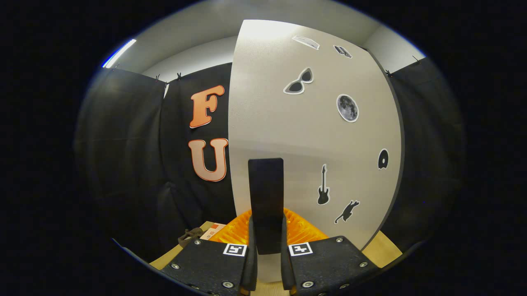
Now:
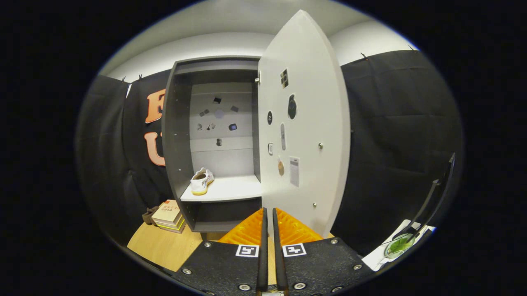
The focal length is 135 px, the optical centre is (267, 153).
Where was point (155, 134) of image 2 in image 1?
[202, 142]
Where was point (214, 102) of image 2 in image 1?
hidden
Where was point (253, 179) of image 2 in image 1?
hidden
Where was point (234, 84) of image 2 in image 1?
hidden
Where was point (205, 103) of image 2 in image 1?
hidden
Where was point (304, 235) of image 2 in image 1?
on the gripper
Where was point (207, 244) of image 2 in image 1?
on the gripper
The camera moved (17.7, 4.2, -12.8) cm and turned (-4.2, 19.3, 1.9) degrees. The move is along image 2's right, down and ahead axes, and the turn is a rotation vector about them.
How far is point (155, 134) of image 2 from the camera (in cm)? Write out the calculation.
Match in image 1: (202, 142)
Lens distortion: too large to triangulate
Depth by eye ~ 69.6 cm
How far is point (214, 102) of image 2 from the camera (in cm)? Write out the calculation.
Match in image 1: hidden, so can't triangulate
Depth by eye ~ 66.9 cm
